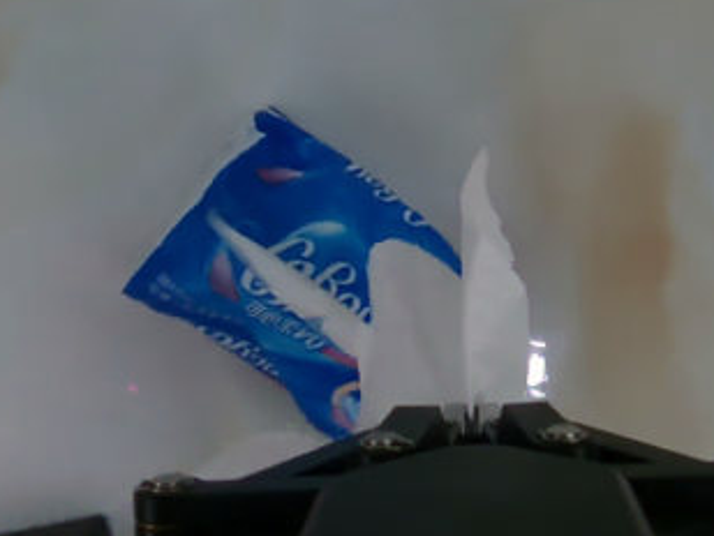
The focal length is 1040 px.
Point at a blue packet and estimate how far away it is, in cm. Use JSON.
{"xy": [289, 195], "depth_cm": 43.4}
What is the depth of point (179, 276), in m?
0.428
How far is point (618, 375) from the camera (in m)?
0.490
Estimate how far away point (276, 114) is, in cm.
45.1
